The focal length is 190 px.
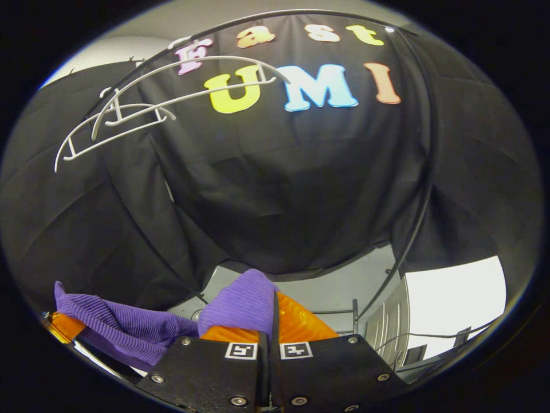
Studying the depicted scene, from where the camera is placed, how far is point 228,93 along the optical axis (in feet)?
2.45

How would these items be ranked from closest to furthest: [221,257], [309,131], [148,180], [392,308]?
[392,308], [309,131], [148,180], [221,257]

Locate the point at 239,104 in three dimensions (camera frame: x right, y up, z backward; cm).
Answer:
(-17.2, 57.2, -76.4)

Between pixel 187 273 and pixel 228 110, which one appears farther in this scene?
pixel 187 273

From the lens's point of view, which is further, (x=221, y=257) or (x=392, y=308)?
(x=221, y=257)

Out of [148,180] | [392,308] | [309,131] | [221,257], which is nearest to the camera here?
[392,308]

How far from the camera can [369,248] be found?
1.10m

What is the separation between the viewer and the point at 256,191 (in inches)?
35.83

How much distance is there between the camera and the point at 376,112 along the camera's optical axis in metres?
0.66

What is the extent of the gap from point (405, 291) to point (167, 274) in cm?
130.2

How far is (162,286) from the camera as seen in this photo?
3.202ft

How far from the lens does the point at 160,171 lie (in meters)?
1.04

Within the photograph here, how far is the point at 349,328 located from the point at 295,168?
1.03 metres

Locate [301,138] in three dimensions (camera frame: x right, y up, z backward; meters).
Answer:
(0.122, 0.348, -0.770)

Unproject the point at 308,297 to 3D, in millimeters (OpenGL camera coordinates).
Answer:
(217, -650, -1017)

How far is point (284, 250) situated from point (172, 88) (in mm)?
1363

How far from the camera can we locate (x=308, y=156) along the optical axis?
2.601ft

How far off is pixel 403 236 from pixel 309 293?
766 millimetres

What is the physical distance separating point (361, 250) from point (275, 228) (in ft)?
2.03

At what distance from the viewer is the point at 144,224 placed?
911 mm

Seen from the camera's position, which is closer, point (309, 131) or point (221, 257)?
point (309, 131)

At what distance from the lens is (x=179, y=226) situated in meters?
1.09

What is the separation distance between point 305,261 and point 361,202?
518mm
